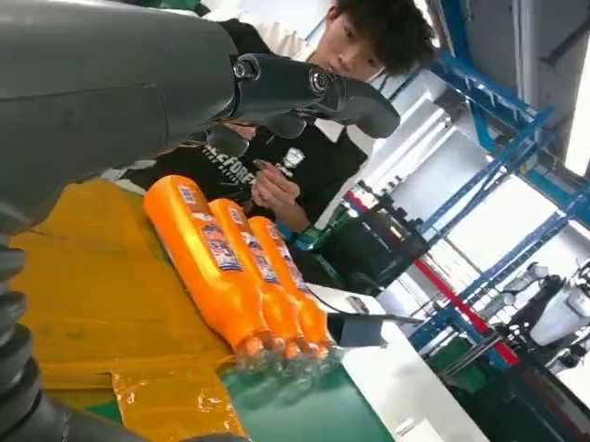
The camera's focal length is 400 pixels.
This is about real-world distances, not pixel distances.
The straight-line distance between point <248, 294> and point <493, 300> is 259.1cm.
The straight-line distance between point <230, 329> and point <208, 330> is 3.3cm.
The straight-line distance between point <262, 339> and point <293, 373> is 10.5cm.
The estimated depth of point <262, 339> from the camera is 47.9cm.
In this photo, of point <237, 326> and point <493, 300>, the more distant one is point <493, 300>.
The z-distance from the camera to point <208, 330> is 49.3cm.
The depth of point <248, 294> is 50.4cm.
